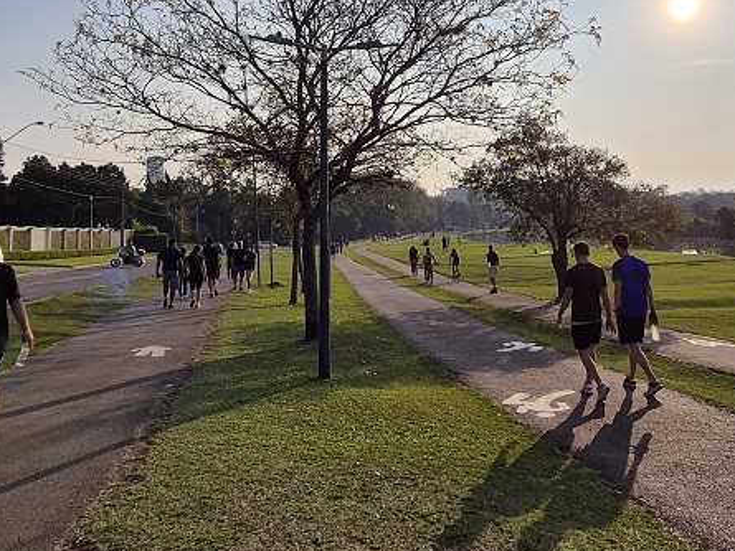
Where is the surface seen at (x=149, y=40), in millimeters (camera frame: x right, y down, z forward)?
(-3910, -4296, 12567)

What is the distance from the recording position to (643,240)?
87.9 ft

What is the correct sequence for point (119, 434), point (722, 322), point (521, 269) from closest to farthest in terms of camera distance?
point (119, 434) < point (722, 322) < point (521, 269)

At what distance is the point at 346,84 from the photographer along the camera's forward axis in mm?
13266

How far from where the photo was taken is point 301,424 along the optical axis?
7.05m

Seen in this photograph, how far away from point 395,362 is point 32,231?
48.6 m

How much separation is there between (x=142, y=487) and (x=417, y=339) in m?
9.73

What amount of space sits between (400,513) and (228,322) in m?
12.9

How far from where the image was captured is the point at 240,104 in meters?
13.3

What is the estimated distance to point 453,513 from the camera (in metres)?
4.52

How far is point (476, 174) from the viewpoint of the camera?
25.2 metres

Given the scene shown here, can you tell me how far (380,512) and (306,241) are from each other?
31.2ft

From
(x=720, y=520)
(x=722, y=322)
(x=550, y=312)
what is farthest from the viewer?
(x=550, y=312)

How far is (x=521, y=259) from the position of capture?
58538 mm

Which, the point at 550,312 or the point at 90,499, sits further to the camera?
the point at 550,312

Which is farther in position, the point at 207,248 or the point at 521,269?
the point at 521,269

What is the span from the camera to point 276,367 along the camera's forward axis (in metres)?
10.6

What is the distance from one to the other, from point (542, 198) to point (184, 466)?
21657mm

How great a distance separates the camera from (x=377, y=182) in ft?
48.7

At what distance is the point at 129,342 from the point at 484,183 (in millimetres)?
15838

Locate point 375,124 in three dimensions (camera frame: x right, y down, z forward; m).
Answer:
(0.20, -2.92, 13.15)

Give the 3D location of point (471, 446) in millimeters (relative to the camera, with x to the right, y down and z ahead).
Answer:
(944, 1502, 6150)

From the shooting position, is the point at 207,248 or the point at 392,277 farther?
the point at 392,277
